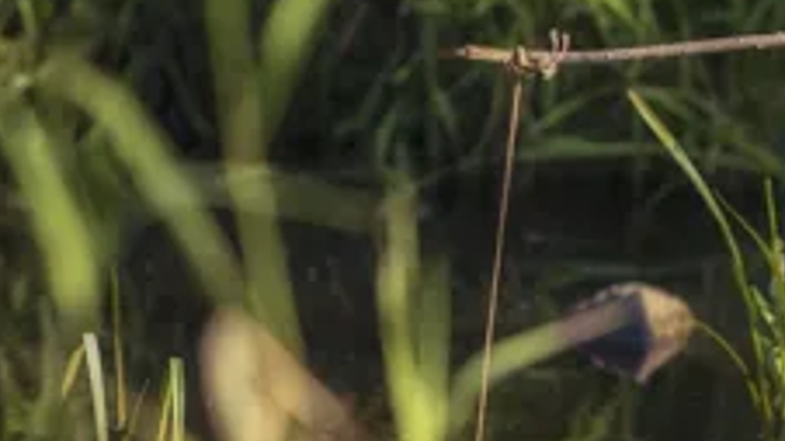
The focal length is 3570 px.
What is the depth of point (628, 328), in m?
7.531
